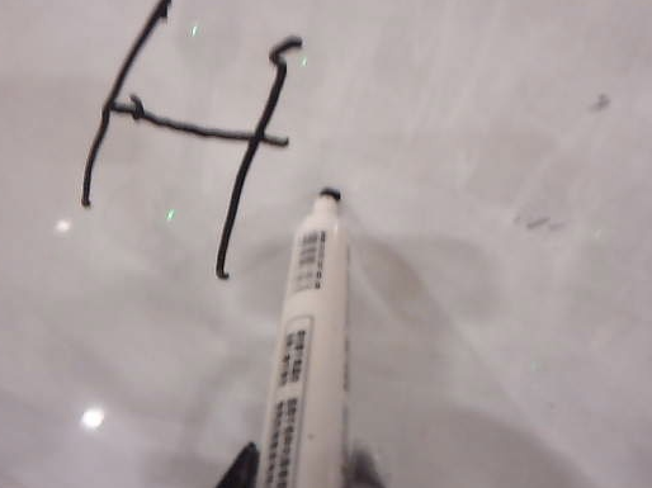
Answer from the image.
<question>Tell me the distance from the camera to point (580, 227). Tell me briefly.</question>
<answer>Somewhere near 15.1 centimeters.</answer>
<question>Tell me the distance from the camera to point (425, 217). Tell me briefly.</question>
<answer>Somewhere near 16.4 centimeters.</answer>
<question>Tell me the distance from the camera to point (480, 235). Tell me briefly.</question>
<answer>Somewhere near 16.1 centimeters.</answer>
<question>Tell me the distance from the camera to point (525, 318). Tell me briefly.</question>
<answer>Somewhere near 16.6 centimeters.</answer>
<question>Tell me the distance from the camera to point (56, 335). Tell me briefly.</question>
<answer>Somewhere near 23.1 centimeters.</answer>
